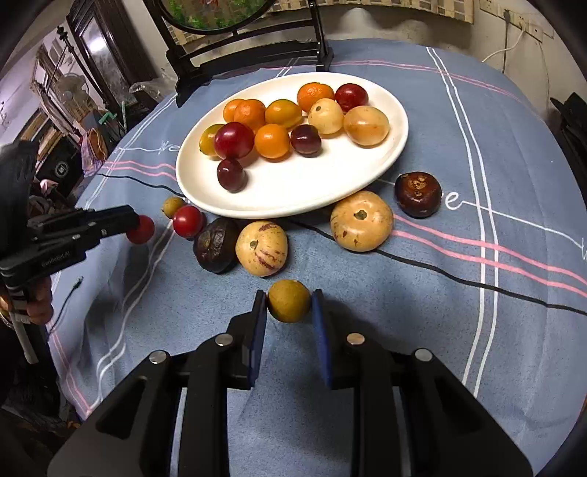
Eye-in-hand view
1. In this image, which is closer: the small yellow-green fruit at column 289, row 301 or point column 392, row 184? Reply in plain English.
Pretty sure it's the small yellow-green fruit at column 289, row 301.
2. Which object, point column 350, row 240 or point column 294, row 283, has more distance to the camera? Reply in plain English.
My answer is point column 350, row 240.
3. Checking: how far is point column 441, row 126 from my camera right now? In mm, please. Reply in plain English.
The camera is 192 millimeters from point column 441, row 126.
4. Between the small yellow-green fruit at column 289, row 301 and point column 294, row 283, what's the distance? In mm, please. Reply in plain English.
Straight line: 13 millimeters.
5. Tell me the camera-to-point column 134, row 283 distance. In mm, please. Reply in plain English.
I'd estimate 203 millimeters.
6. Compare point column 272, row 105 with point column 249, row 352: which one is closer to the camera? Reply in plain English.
Looks like point column 249, row 352.
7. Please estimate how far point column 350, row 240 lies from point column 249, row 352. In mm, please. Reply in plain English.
Somewhere around 101 millimeters.
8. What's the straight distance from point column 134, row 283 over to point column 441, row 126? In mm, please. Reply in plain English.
Around 391 millimeters, point to point.
